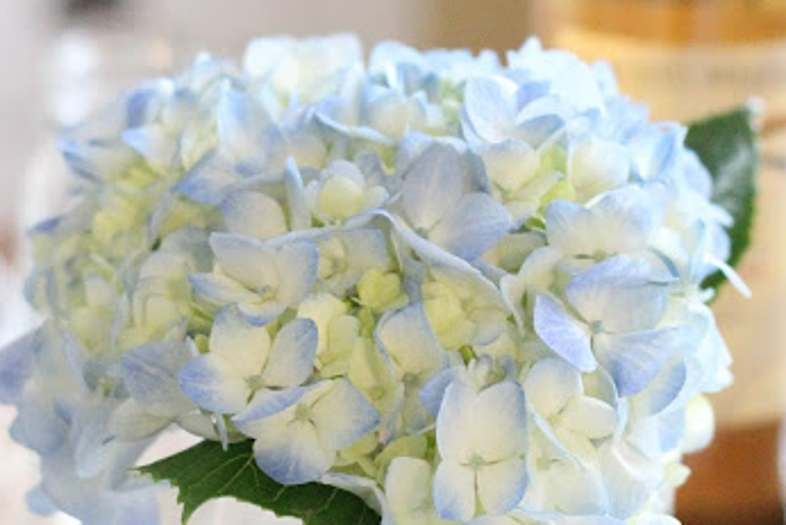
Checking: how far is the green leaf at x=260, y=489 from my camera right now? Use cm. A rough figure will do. 61 centimeters
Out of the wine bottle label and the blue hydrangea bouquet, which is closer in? the blue hydrangea bouquet
